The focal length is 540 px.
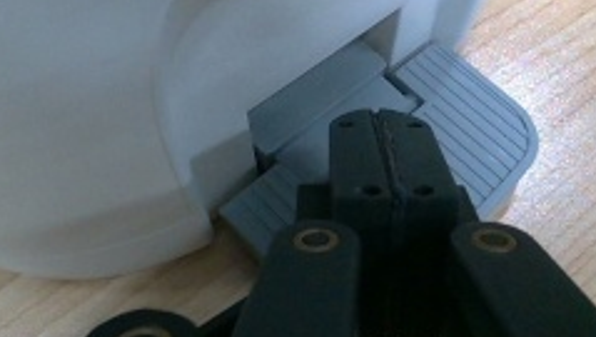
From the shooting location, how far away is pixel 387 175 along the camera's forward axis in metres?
0.085

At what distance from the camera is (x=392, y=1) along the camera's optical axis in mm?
106

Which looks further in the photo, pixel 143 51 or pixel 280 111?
pixel 280 111

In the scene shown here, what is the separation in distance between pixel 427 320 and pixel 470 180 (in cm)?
3.5

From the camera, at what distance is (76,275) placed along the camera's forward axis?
0.111 m

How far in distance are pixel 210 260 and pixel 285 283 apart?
0.054 m

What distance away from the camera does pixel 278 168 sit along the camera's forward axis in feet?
0.352

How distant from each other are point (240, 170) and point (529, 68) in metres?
0.085

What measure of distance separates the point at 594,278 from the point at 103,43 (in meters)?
0.105

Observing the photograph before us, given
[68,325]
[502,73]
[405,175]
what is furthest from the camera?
[502,73]

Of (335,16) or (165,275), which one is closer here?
(335,16)

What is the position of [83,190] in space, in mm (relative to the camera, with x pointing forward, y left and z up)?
(81, 31, -3)

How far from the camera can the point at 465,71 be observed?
0.124m

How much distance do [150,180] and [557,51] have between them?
0.116m

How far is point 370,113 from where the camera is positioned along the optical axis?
3.99 inches

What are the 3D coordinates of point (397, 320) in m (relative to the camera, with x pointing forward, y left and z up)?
(0.084, -0.016, -0.024)

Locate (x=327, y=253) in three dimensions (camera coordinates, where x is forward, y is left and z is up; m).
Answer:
(0.072, -0.004, -0.011)

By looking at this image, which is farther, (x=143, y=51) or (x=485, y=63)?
(x=485, y=63)

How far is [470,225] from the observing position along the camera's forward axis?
0.076 metres

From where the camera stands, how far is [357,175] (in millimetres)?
85

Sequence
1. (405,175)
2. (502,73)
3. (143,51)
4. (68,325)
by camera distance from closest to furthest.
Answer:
1. (143,51)
2. (405,175)
3. (68,325)
4. (502,73)

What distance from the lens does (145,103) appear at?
0.069 metres
